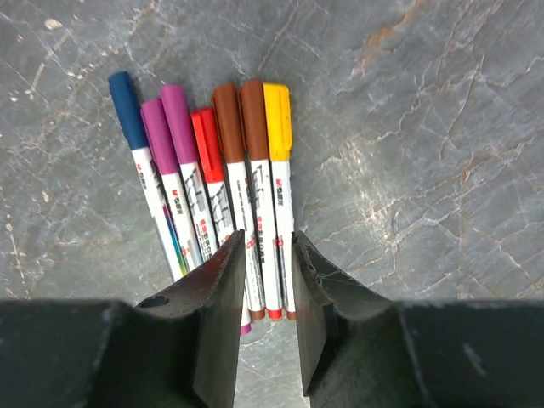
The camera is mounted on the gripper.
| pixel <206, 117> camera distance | 18 centimetres |
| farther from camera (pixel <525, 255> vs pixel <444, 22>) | pixel <525, 255> |
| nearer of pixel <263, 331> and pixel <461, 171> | pixel <461, 171> |
